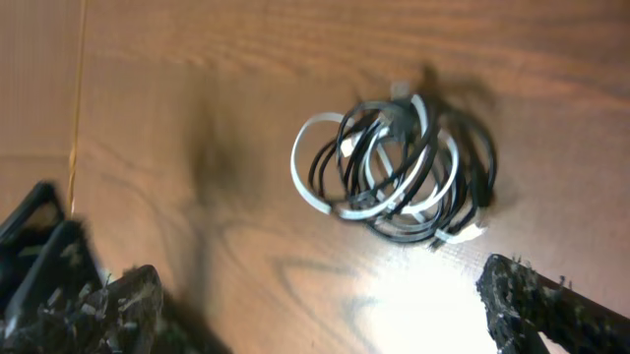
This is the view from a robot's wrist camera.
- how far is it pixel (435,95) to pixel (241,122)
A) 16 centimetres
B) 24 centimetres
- B
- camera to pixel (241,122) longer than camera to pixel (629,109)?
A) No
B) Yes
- B
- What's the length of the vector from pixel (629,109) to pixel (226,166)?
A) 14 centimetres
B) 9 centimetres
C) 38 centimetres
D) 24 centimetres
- C
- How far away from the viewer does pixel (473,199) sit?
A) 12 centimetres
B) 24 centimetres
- B
